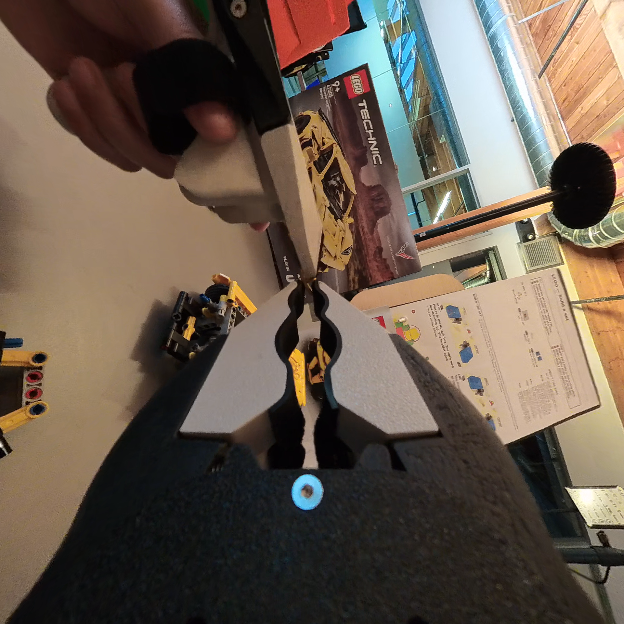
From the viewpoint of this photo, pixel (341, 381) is 77 mm away.
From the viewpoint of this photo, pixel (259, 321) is 102 mm away.
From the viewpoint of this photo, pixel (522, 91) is 2620 mm away.
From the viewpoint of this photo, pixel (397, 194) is 469 mm away.
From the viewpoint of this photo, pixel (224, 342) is 91 mm away.
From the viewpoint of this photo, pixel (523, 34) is 3187 mm away.
